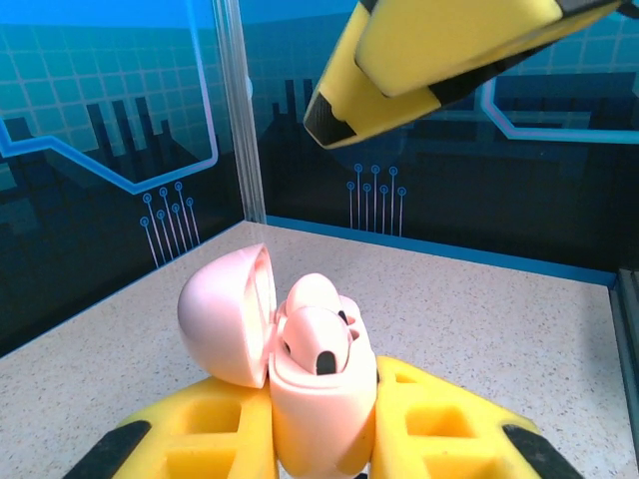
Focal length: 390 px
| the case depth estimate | 72 mm |
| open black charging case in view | no |
